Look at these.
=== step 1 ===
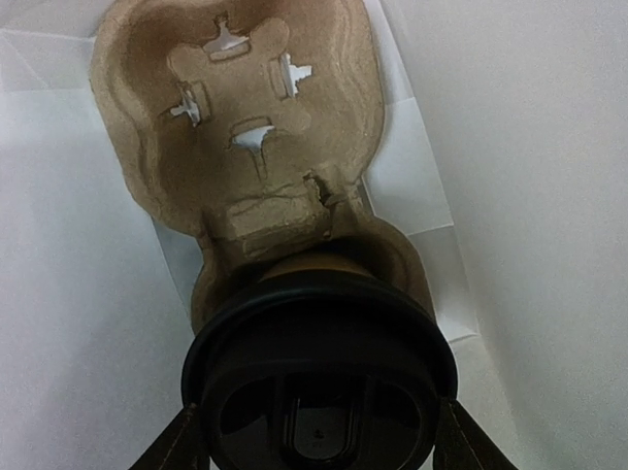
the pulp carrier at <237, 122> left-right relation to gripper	left
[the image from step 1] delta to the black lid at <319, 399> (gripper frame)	left by 0.0 centimeters / up by 1.3 centimeters / back by 0.0 centimeters
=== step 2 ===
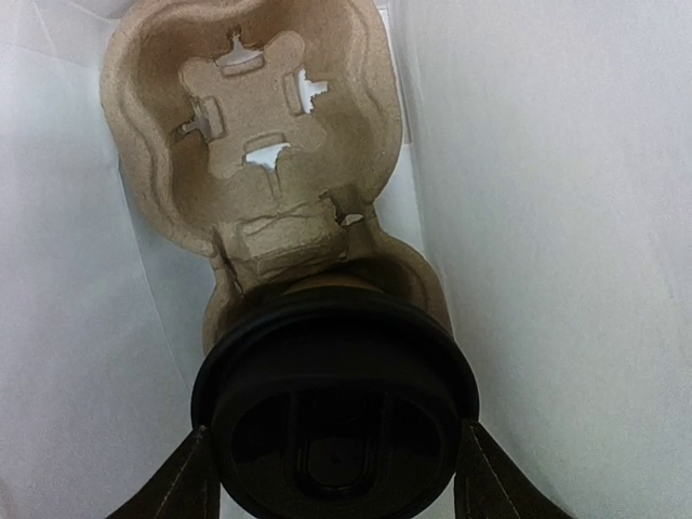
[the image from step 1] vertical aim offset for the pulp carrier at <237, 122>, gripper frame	up by 7.3 centimeters
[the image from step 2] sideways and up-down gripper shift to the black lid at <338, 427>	right by 0.1 centimeters / up by 1.1 centimeters
